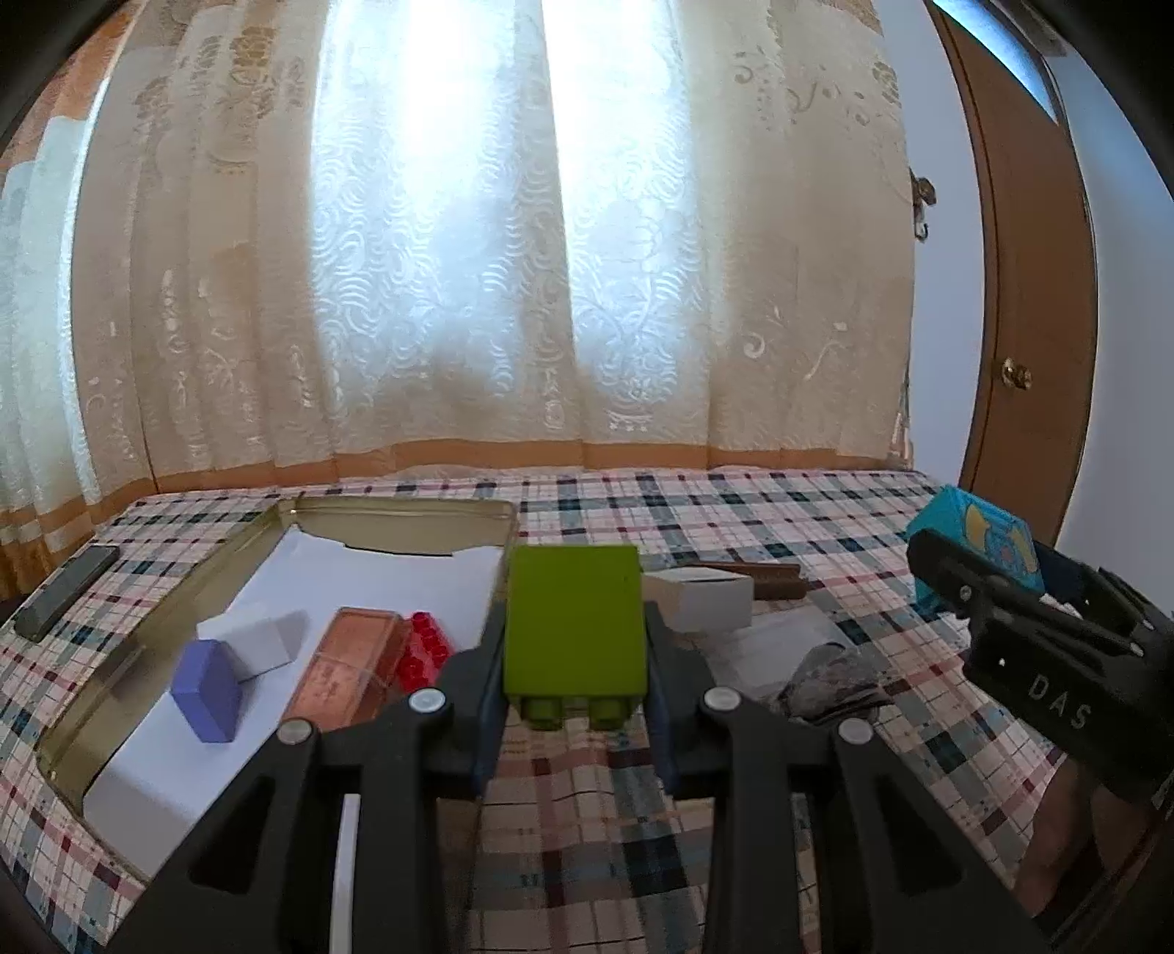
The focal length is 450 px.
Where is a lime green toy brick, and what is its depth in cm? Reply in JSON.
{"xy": [577, 610], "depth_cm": 9.8}
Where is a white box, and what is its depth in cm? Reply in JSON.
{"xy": [695, 597], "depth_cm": 20.3}
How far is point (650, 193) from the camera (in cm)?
36.3
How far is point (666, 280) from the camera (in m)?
0.408
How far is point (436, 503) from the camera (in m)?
0.309
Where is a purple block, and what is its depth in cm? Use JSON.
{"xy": [205, 660], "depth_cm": 14.7}
